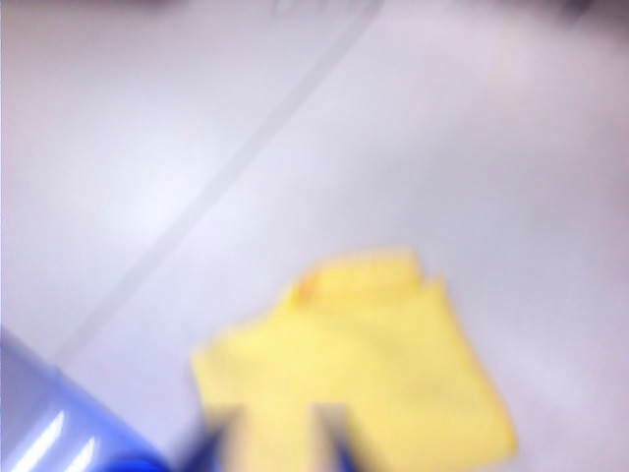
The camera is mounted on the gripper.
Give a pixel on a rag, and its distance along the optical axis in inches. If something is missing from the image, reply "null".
(364, 364), 11.8 inches
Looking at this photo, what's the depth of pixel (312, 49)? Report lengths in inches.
18.4 inches
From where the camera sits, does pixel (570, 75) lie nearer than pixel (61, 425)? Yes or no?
no
